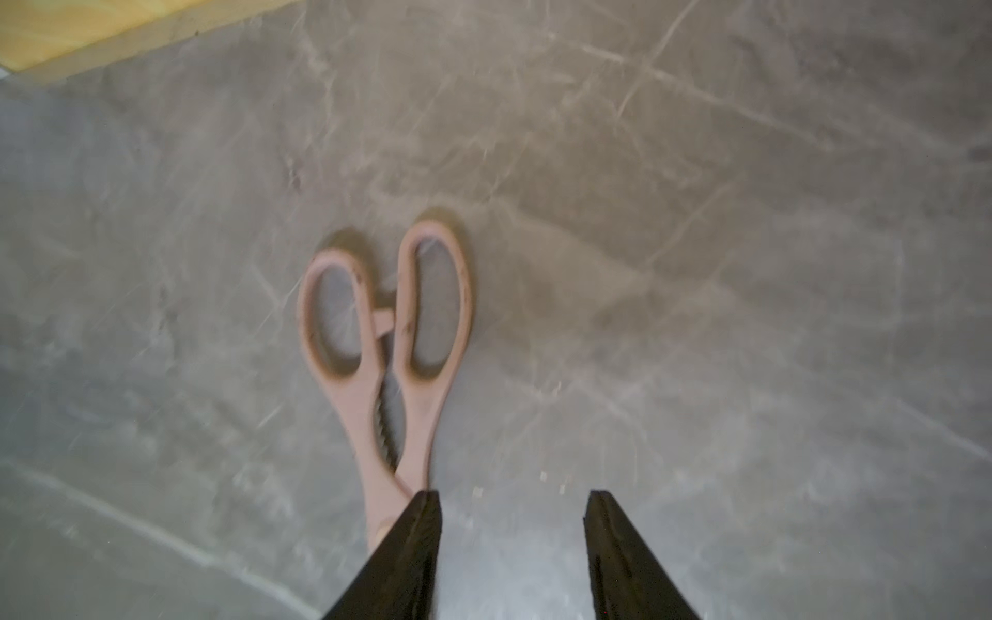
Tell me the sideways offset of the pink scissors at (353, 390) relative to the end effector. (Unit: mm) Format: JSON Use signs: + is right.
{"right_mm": -72}

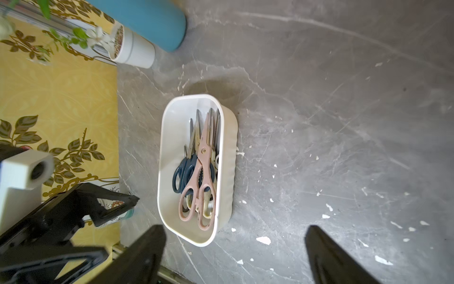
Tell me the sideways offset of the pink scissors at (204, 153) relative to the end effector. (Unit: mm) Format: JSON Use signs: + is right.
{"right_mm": -55}

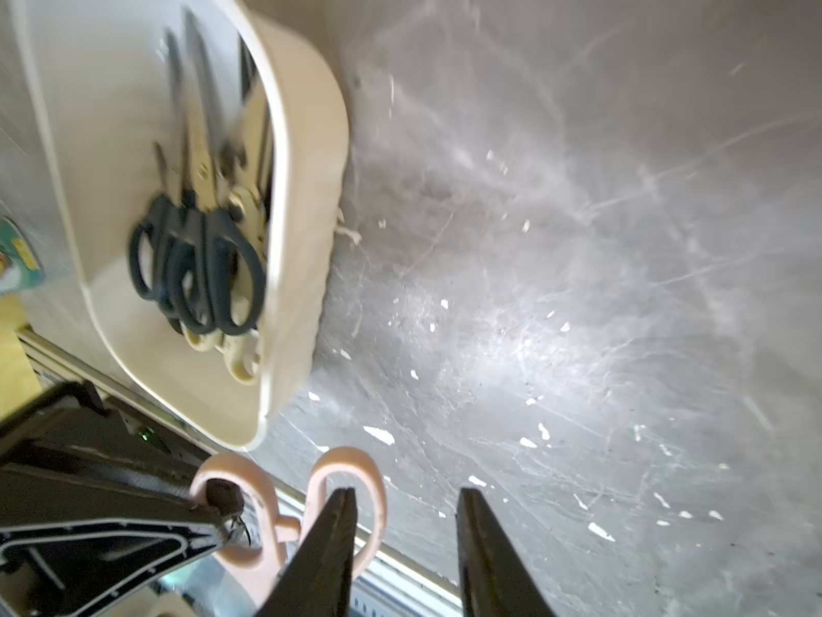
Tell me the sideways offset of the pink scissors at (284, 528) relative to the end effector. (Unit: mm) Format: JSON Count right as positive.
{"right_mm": -40}

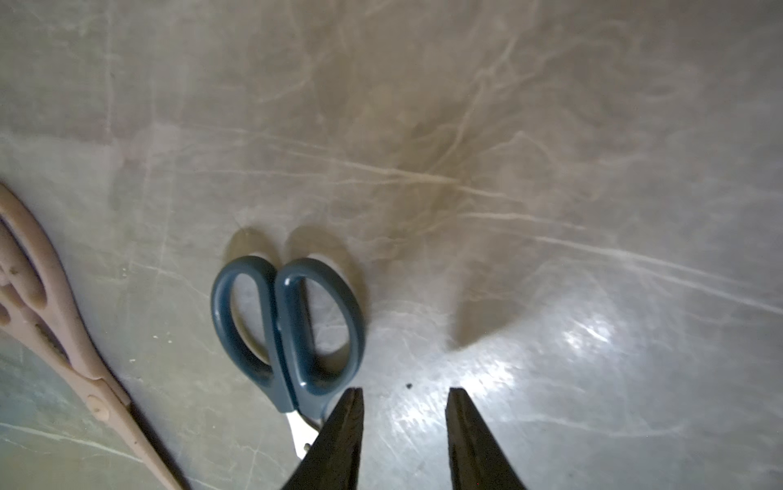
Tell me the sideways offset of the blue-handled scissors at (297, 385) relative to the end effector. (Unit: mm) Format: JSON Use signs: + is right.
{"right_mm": -48}

